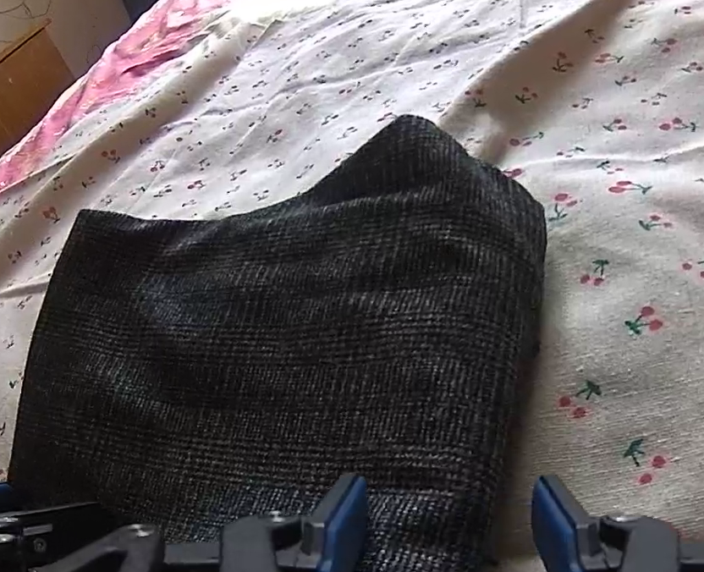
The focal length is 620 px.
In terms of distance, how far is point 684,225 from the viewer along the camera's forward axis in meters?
0.205

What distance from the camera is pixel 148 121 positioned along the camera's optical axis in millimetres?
552

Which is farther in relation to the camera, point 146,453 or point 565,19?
point 565,19

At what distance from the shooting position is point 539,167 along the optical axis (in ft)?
0.906

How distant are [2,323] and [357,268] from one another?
310 millimetres

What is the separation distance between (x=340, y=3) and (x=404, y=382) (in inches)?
20.47

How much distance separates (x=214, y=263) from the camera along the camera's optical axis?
0.832ft

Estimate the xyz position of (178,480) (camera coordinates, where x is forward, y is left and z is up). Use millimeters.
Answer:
(207, 62, -66)

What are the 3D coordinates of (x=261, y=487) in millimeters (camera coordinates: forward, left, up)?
(189, 29, -62)

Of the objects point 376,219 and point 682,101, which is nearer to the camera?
point 376,219

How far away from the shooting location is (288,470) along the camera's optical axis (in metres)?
0.188

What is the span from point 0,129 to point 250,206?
1266 millimetres

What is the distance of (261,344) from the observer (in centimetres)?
22.0

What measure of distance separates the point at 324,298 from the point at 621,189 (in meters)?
0.125

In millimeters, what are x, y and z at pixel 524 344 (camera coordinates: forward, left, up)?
(189, -53, -18)

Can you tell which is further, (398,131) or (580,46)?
(580,46)

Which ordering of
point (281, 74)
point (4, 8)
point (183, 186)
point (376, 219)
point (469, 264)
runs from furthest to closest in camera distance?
point (4, 8)
point (281, 74)
point (183, 186)
point (376, 219)
point (469, 264)

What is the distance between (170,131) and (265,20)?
8.69 inches

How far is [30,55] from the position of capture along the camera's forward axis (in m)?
1.382

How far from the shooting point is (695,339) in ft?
0.557

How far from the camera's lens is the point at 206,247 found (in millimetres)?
262

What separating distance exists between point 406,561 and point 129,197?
0.397m

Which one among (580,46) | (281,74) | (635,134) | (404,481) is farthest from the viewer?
(281,74)
